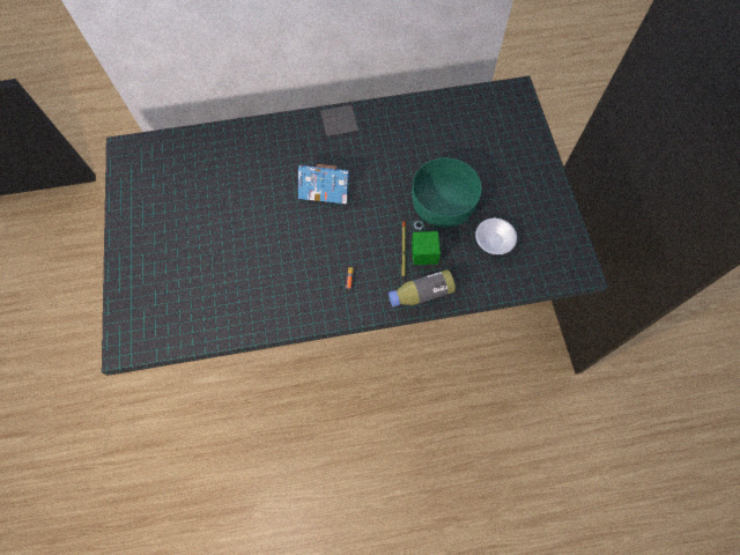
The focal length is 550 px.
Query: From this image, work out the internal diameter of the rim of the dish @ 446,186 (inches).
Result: 5.5 inches
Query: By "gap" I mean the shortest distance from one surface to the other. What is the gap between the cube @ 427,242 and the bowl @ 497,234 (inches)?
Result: 3.1 inches
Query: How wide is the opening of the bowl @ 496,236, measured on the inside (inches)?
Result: 3.0 inches
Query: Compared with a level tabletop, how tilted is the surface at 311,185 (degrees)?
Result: 54°
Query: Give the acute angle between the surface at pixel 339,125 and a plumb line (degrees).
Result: 90°
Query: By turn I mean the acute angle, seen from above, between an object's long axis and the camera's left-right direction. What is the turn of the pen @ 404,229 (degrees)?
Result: 88°
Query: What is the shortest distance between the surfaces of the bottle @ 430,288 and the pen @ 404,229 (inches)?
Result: 0.6 inches
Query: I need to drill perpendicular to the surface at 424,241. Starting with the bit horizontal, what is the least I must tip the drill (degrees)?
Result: 90°
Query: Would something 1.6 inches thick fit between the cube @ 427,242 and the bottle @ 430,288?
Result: no
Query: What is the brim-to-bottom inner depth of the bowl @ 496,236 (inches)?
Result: 0.7 inches
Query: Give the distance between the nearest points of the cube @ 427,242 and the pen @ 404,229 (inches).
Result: 0.5 inches
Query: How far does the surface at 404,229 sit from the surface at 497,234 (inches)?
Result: 7.6 inches
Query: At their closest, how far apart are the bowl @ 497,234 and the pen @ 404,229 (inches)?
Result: 5.6 inches
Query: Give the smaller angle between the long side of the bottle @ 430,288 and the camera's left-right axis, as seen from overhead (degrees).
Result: 18°
